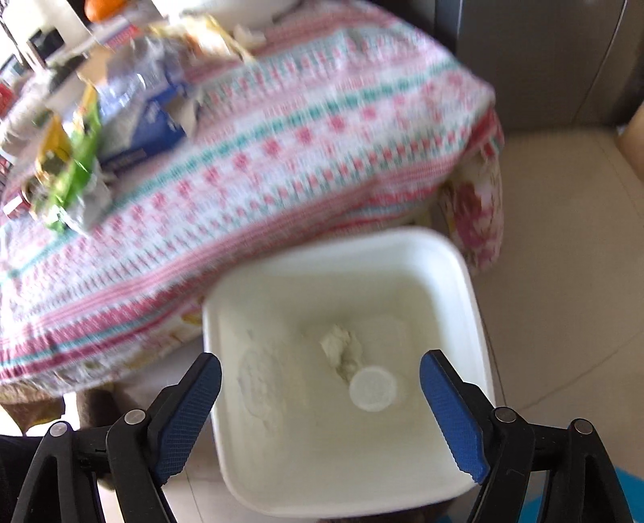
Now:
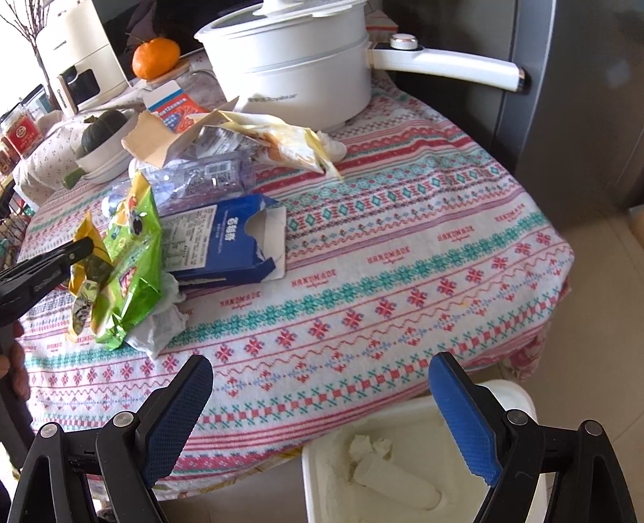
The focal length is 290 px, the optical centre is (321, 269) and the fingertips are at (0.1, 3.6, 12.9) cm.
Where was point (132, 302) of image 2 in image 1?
[71, 184]
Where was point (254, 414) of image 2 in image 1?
[150, 257]
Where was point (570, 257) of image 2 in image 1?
[489, 93]
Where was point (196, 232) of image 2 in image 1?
[126, 122]
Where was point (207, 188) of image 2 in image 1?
[138, 87]
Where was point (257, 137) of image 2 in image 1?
[182, 41]
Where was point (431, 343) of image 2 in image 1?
[309, 168]
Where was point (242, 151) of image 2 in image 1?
[169, 55]
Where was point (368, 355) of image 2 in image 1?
[249, 187]
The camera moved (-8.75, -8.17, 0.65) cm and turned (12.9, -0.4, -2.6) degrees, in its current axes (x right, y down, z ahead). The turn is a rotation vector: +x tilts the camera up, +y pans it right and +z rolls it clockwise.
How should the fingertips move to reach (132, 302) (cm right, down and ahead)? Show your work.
Match in image 1: (71, 184)
Lens distortion: too large to triangulate
Depth by eye ≈ 21.1 cm
Right of the camera ≈ -16.4 cm
Down from the camera ≈ 2.8 cm
From the fingertips = (right, down, depth) - fingertips = (-16.4, 2.8, 21.1) - (0.1, 3.6, 12.9) = (-16.5, -0.8, 8.2) cm
Between the fingers? no
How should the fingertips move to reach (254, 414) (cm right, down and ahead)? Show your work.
Match in image 1: (150, 257)
Lens distortion: too large to triangulate
Depth by eye ≈ 20.1 cm
Right of the camera ≈ -5.2 cm
Down from the camera ≈ 11.3 cm
From the fingertips = (right, down, depth) - fingertips = (-5.2, 11.3, 20.1) - (0.1, 3.6, 12.9) = (-5.3, 7.7, 7.2) cm
Between the fingers? no
